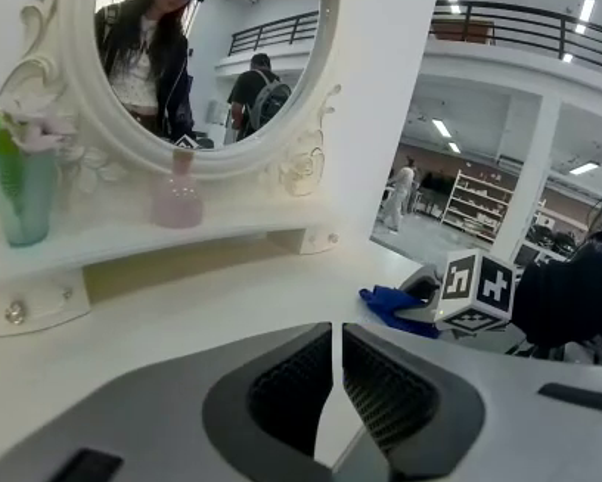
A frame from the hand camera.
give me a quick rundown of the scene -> A gripper is over a white vanity table with an ornate oval mirror and a small shelf holding two vases. On the right, another gripper with a marker cube on it is at a blue cloth. Behind that is a large indoor space with shelving, a person in light clothing and an upper level with a dark railing.
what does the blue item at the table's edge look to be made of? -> Soft fabric
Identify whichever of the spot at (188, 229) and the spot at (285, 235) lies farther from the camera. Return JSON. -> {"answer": "spot at (285, 235)"}
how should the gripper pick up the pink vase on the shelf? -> Close gently around its narrow neck and lift it straight up, since it may be fragile.
